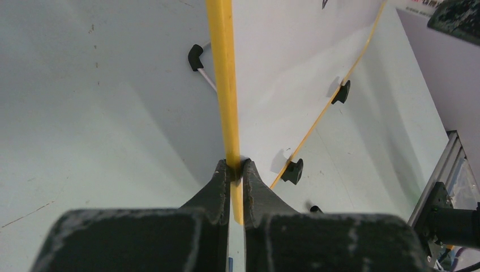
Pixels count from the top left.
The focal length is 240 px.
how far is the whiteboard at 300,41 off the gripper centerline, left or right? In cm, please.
3 centimeters to the right.
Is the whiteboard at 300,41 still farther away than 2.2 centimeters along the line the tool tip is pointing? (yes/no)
Yes.
